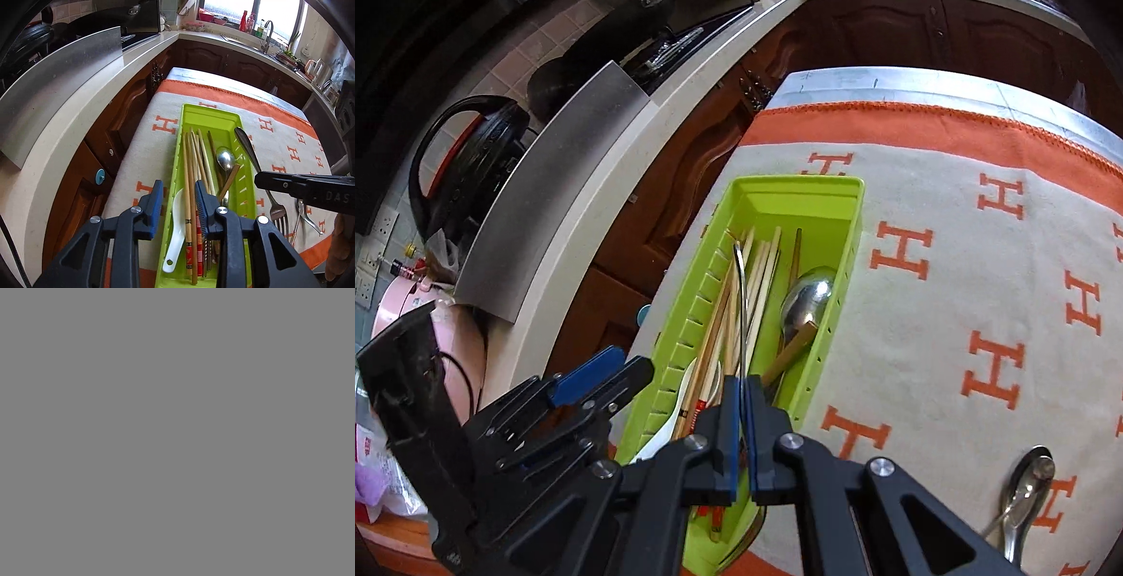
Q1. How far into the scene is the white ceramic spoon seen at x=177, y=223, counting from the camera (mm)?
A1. 159 millimetres

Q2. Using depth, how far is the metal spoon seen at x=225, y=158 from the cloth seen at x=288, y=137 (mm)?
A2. 265 millimetres

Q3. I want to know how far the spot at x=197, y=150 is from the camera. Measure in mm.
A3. 224 millimetres

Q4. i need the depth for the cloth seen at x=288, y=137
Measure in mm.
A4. 304 millimetres

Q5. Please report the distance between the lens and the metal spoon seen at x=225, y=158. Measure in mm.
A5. 225 millimetres

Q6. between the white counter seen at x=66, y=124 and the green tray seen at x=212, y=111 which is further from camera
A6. the green tray

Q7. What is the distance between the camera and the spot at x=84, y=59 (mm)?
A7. 162 millimetres

